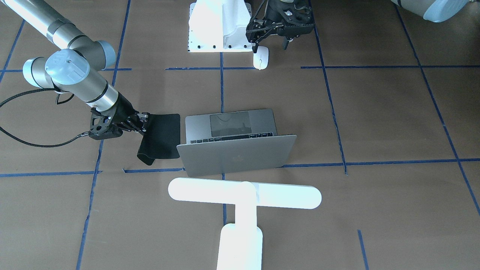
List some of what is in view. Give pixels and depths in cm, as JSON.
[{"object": "grey laptop", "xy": [233, 143], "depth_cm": 65.3}]
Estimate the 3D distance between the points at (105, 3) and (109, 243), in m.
0.98
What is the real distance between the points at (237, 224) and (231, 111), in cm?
54.0
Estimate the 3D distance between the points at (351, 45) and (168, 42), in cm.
74.6
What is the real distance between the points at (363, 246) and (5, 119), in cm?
121.3
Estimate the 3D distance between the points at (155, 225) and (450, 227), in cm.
88.7
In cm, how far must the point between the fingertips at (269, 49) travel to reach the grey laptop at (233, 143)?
29.6
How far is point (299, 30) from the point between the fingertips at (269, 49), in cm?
17.2
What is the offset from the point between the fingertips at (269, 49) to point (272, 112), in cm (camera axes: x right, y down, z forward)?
3.2, 16.1, 18.8
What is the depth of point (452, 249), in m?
0.76
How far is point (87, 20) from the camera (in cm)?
107.1
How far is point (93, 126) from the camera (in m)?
0.66
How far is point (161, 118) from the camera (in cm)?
88.9
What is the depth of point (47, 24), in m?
0.69
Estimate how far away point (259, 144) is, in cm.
67.1
